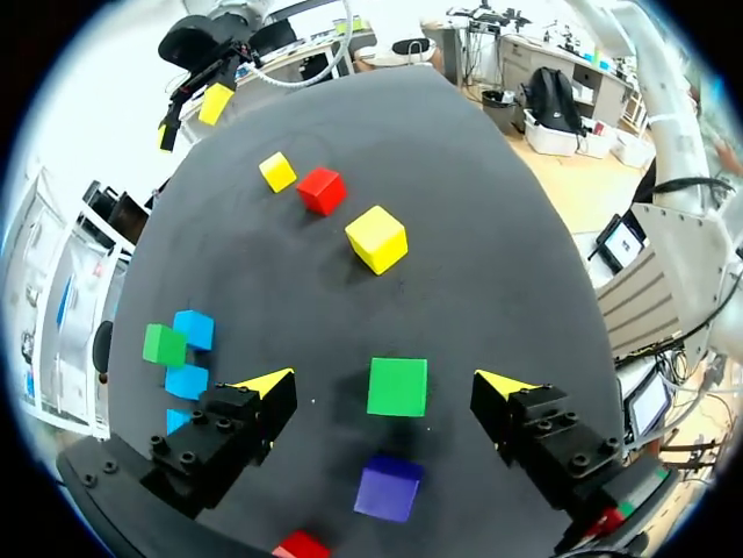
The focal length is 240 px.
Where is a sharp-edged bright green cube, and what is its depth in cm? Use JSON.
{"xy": [397, 386], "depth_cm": 11.6}
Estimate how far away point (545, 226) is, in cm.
17.4
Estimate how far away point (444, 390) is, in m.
0.138
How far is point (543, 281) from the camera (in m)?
0.154
